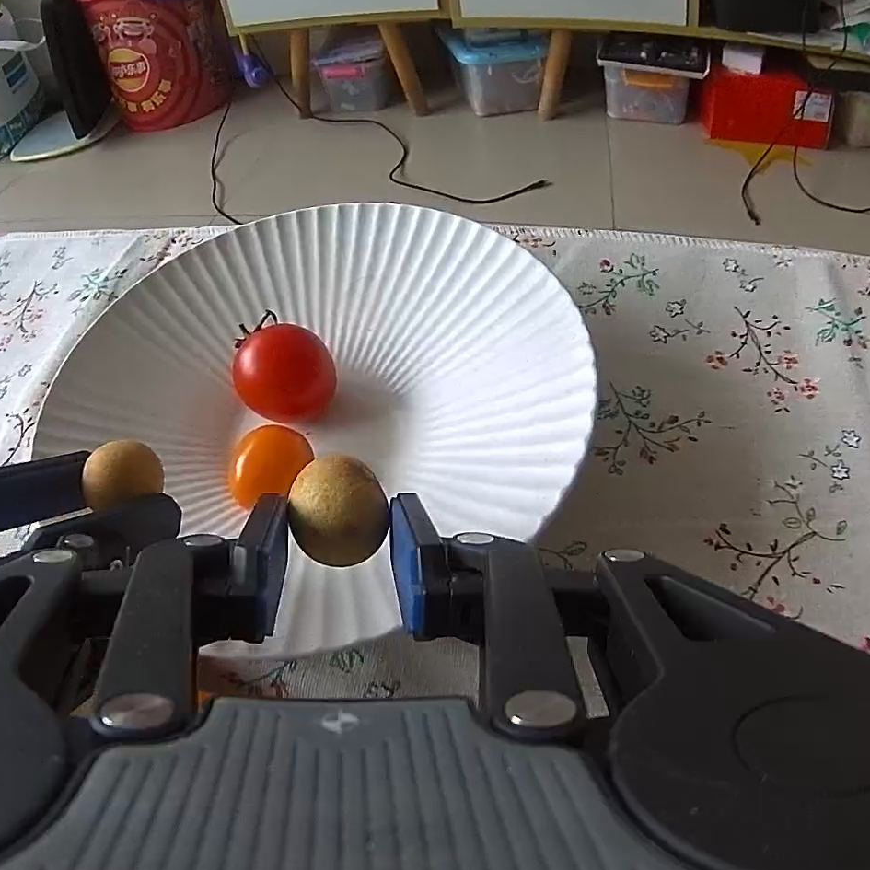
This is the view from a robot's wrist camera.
If someone looks at this photo as it is, which side, left or right, should they search for the small orange fruit at x=268, y=459?
=> Left.
Hooking the small orange fruit at x=268, y=459 and towing it leftward across the picture would take it which way, away from the centre or toward the centre?
=> Away from the centre.
